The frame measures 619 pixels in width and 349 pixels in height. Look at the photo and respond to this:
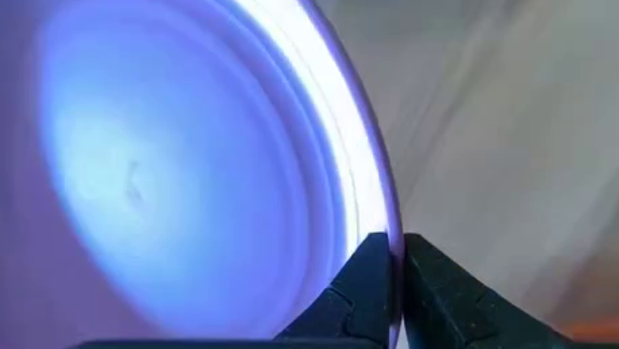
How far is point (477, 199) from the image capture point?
0.606ft

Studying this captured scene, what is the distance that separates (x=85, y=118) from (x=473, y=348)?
145mm

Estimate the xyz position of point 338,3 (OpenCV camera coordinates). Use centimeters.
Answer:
(1.3, -7.6, 19.4)

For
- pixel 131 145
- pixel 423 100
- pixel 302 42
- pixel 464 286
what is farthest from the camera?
pixel 423 100

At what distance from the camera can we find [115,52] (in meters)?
0.144

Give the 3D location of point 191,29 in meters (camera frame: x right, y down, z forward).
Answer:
(-0.034, -0.042, 0.131)

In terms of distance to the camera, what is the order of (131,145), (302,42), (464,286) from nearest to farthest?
(464,286)
(302,42)
(131,145)

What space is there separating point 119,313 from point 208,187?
66mm

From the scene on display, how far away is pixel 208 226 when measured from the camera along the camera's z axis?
148 mm

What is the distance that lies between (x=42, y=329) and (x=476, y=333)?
0.578 ft

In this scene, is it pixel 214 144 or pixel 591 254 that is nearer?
pixel 214 144

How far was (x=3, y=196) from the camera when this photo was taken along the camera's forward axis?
17.6cm

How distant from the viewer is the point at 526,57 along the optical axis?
16.7cm

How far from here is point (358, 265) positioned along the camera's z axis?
8.4cm

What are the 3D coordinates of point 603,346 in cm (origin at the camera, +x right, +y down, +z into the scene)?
(2.5, 1.5, 3.4)

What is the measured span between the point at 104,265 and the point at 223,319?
0.170 ft

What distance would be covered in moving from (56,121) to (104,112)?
2.2 cm

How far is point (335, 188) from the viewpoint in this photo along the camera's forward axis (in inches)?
4.81

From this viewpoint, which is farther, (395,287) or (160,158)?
(160,158)

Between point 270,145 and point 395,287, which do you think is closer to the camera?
point 395,287

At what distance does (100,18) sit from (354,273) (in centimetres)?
11.5

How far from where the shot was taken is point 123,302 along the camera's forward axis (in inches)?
6.67

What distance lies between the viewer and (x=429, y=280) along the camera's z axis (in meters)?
0.077
